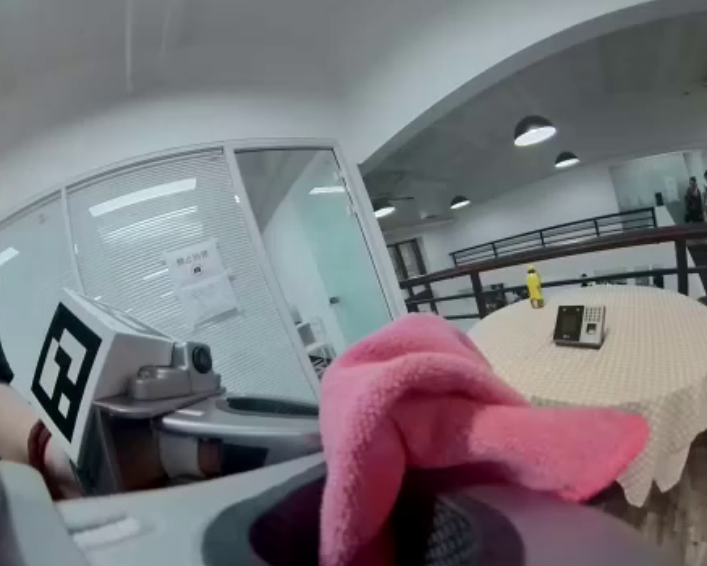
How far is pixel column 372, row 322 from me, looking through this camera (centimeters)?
257.1 cm
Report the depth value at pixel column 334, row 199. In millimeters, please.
2491 mm
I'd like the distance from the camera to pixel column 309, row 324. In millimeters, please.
3966 mm
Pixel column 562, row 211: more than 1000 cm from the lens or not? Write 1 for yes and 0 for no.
0
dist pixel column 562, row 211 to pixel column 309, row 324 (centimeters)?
712.3 cm
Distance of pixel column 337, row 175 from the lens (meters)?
2.346 m
